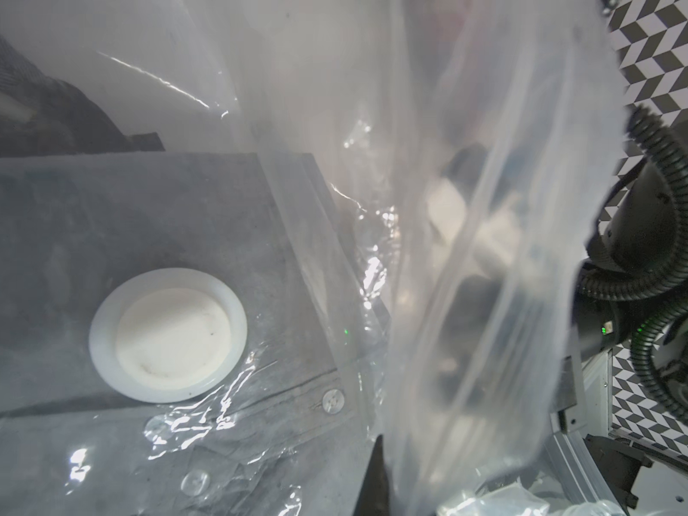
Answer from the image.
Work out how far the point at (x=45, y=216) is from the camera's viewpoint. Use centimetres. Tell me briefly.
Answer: Approximately 14.0 cm.
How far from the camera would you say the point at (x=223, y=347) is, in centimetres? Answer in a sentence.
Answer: The camera is 15.8 cm from the point at (x=223, y=347).
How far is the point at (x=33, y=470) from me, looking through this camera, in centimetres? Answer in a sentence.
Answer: I'd say 12.5 cm.
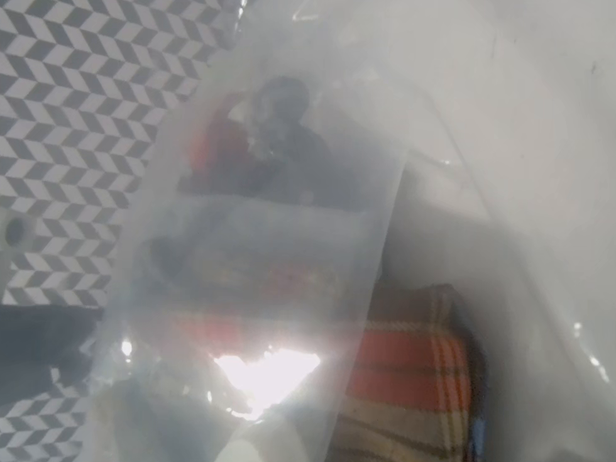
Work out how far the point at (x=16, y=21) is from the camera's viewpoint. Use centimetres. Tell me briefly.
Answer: Approximately 56.4 cm.
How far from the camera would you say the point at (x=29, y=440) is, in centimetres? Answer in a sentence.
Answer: The camera is 65.2 cm from the point at (x=29, y=440).
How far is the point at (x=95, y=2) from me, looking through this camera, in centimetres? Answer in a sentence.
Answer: I'd say 59.2 cm.
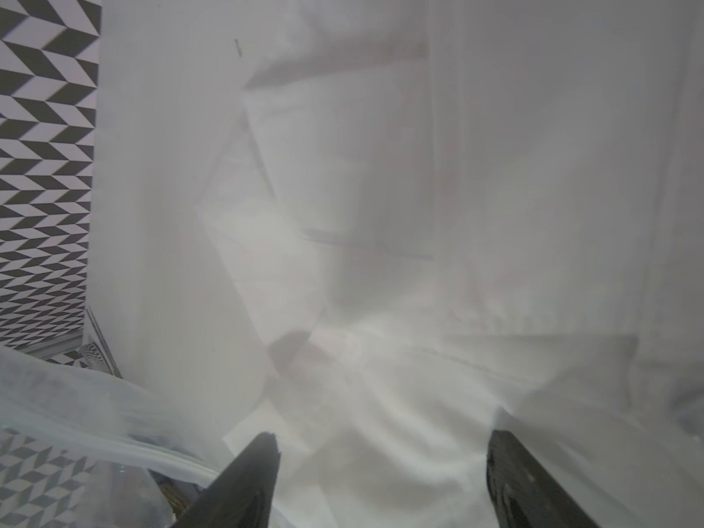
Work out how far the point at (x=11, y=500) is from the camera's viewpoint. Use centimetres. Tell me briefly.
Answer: Approximately 50.6 cm.
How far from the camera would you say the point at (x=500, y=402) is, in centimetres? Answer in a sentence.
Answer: The camera is 9.3 cm from the point at (x=500, y=402).
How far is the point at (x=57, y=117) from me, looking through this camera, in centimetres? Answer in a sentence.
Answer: I'd say 26.4 cm.
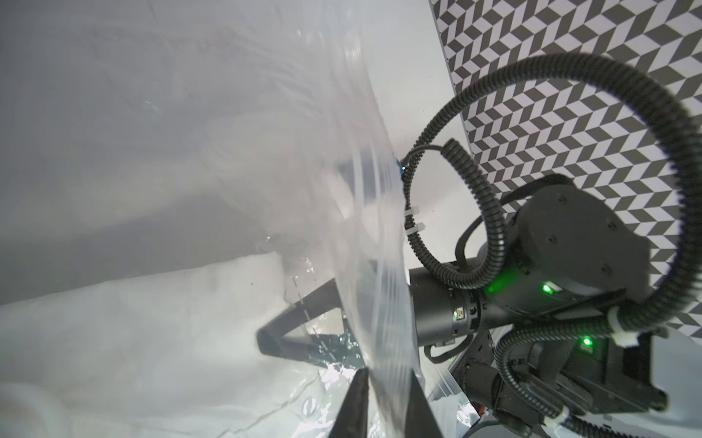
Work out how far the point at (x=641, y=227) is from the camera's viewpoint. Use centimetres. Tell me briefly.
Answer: Approximately 44.2 cm.
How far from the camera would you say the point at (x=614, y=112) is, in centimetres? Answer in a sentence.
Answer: The camera is 39.5 cm from the point at (x=614, y=112).
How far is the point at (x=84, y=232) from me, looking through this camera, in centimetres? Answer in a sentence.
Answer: I'd say 18.7 cm.
